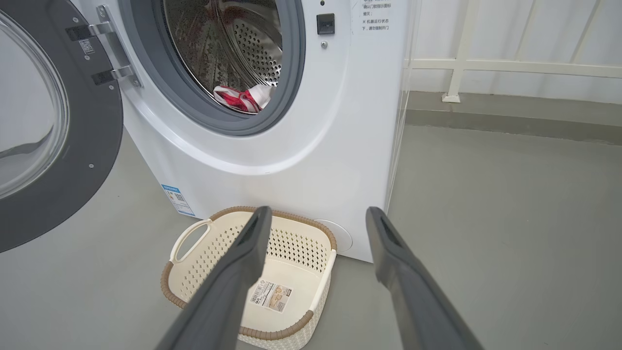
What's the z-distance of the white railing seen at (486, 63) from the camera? 96.2 cm.
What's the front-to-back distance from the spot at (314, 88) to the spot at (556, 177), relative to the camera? 35.5 cm.
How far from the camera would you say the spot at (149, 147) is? 57.5 cm.
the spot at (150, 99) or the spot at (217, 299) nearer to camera The spot at (217, 299).
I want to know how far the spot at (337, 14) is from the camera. 28.1 cm.
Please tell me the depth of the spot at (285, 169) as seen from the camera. 45.3 cm.
